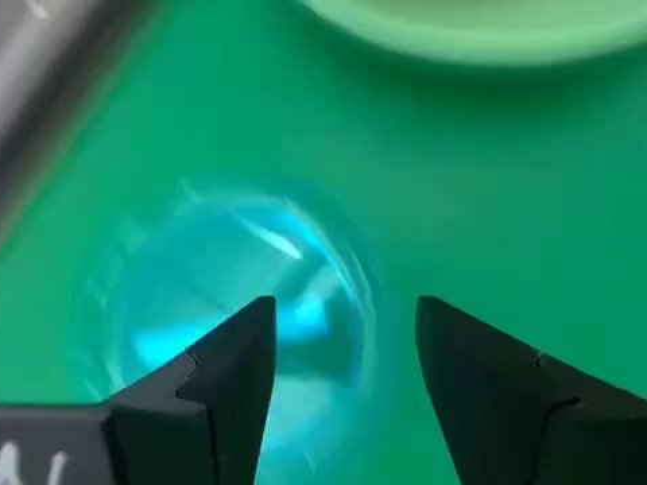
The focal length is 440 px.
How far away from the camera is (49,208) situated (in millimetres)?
231

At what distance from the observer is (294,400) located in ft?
0.659

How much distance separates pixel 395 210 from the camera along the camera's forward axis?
212 millimetres

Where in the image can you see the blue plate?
(231, 303)

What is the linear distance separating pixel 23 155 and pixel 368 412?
0.224 metres

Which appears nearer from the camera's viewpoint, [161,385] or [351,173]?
[161,385]

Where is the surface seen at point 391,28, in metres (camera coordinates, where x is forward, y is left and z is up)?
(0.176, -0.027, 0.086)

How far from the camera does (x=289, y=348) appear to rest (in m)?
0.207

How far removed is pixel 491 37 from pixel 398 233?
0.090 m

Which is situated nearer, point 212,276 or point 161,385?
point 161,385

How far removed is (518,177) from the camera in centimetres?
20.8

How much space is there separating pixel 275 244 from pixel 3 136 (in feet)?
0.511

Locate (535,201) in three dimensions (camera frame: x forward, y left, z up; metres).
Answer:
(0.206, -0.098, 0.019)

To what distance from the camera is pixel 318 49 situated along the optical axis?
23.0cm

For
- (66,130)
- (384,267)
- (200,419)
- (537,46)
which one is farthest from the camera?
(66,130)

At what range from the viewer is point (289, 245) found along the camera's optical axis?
0.214 meters

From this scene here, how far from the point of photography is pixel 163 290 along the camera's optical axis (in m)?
0.216

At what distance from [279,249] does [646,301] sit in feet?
0.541
